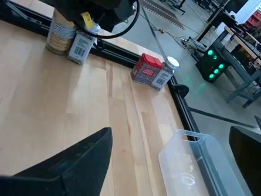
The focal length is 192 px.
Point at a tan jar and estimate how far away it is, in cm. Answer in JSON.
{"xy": [58, 34], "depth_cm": 44.4}
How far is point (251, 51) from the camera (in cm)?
305.5
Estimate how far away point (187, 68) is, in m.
3.398
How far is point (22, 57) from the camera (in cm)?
41.4
